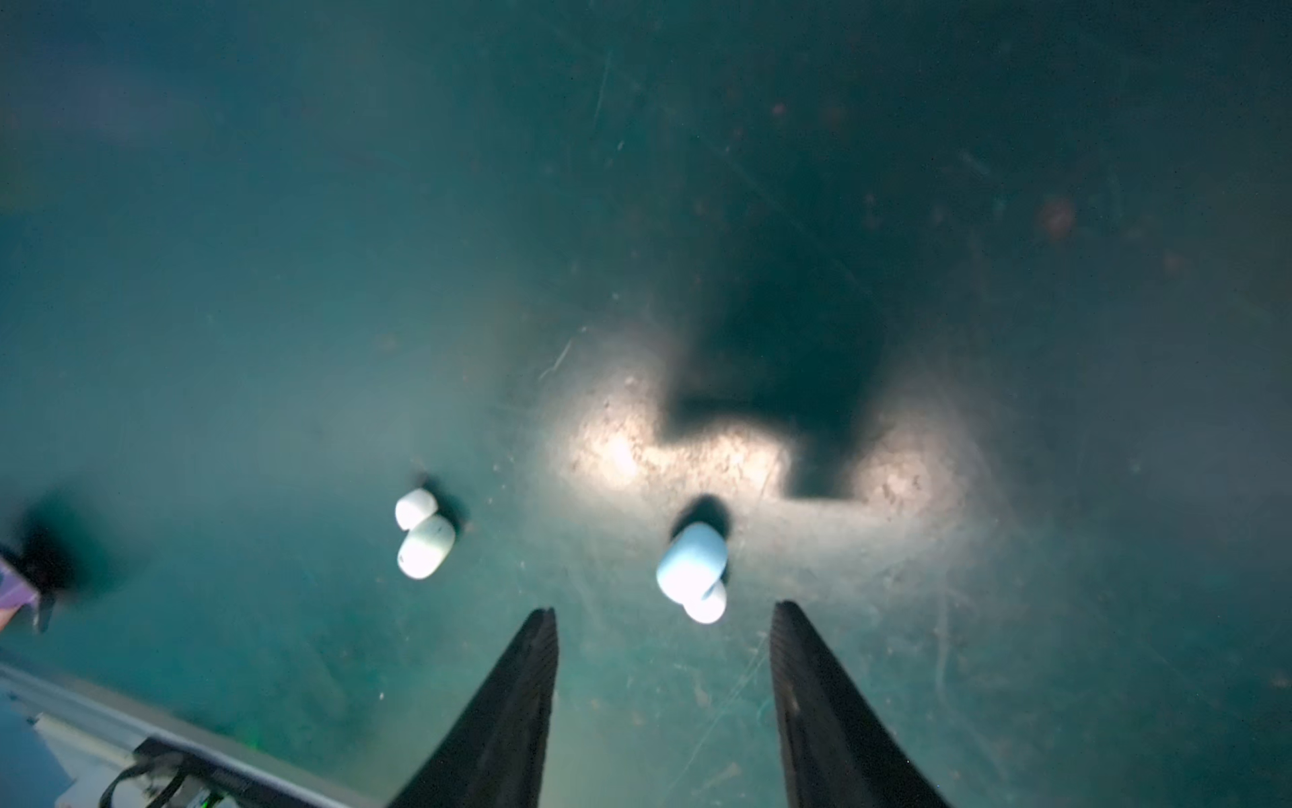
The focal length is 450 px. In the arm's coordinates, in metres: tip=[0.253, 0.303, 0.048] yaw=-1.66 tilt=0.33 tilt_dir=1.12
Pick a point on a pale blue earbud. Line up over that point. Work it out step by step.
Pale blue earbud: at (692, 574)
Where the gripper would land: (696, 555)
Offset right in the picture: about -0.001 m
Offset up in the picture: about -0.004 m
Picture right, in the arm's axes = (cos(yaw), sin(yaw)) = (cos(-1.66), sin(-1.66)) = (-0.089, -0.996)
Picture up, in the arm's axes = (-sin(yaw), cos(yaw)) = (0.996, -0.089)
Move = offset right * picture right + offset up * picture up = -0.001 * (-0.089, -0.996) + (-0.004) * (0.996, -0.089) = (-0.004, 0.001) m
New position = tip + move = (0.253, 0.303) + (-0.004, 0.001) = (0.249, 0.304) m
Distance to move = sqrt((-0.004)^2 + 0.001^2) = 0.004 m
Lined up already (within 0.02 m)? 0.004 < 0.02, so yes
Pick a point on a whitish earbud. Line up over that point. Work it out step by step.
Whitish earbud: at (423, 538)
Where the gripper would land: (696, 555)
Offset right in the picture: about -0.089 m
Offset up in the picture: about -0.016 m (measured parallel to the ground, though from here the point appears above the landing spot)
Picture right, in the arm's axes = (cos(yaw), sin(yaw)) = (cos(-1.66), sin(-1.66)) = (-0.089, -0.996)
Picture up, in the arm's axes = (-sin(yaw), cos(yaw)) = (0.996, -0.089)
Move = offset right * picture right + offset up * picture up = -0.089 * (-0.089, -0.996) + (-0.016) * (0.996, -0.089) = (-0.008, 0.090) m
New position = tip + move = (0.253, 0.303) + (-0.008, 0.090) = (0.245, 0.393) m
Distance to move = sqrt((-0.008)^2 + 0.090^2) = 0.090 m
Lined up already (within 0.02 m)? 0.090 >= 0.02, so no
